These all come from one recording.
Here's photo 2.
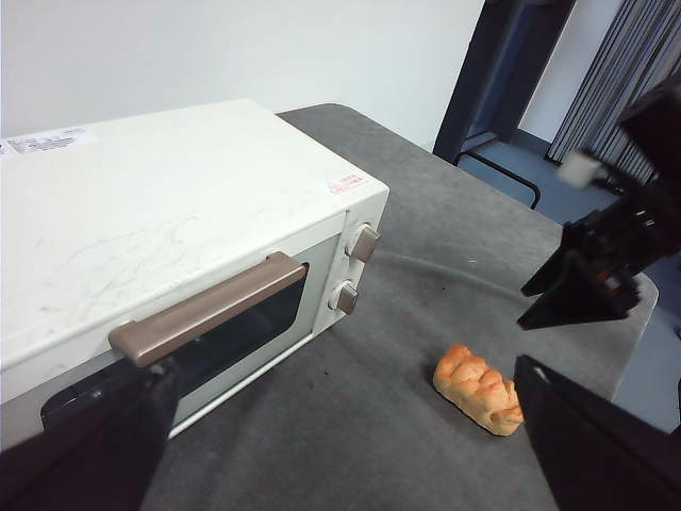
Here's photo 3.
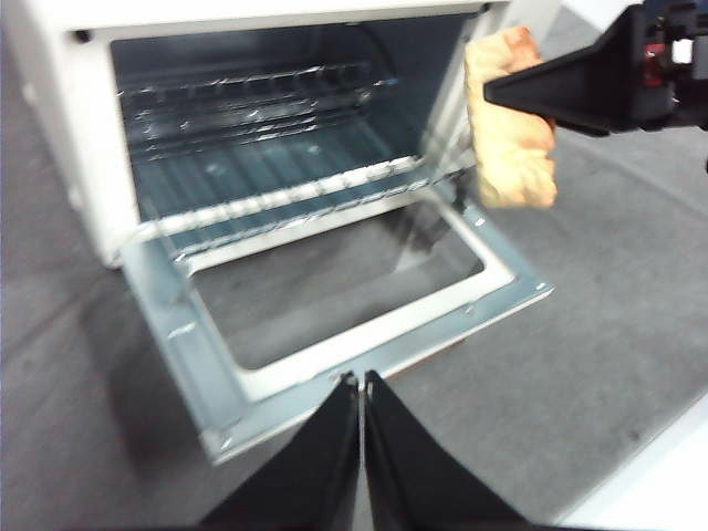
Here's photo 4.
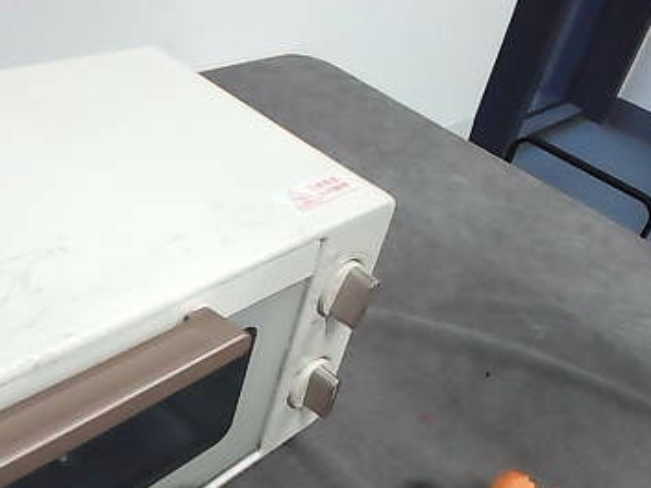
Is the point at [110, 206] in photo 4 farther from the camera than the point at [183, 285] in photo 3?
yes
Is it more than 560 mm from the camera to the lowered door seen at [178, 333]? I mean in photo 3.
no
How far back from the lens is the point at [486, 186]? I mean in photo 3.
roughly 276 mm
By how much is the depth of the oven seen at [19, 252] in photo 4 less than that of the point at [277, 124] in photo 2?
163 mm
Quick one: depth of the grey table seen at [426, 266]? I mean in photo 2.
roughly 739 mm
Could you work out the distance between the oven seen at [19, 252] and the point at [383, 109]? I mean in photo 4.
roughly 831 mm
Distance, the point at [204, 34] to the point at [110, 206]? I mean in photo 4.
roughly 701 mm
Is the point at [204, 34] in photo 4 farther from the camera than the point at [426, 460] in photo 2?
yes
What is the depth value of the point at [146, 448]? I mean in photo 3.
roughly 303 mm
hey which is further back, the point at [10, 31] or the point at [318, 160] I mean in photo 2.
the point at [10, 31]
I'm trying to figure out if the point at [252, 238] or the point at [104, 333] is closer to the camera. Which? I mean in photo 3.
the point at [104, 333]
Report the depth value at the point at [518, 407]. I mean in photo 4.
roughly 677 mm
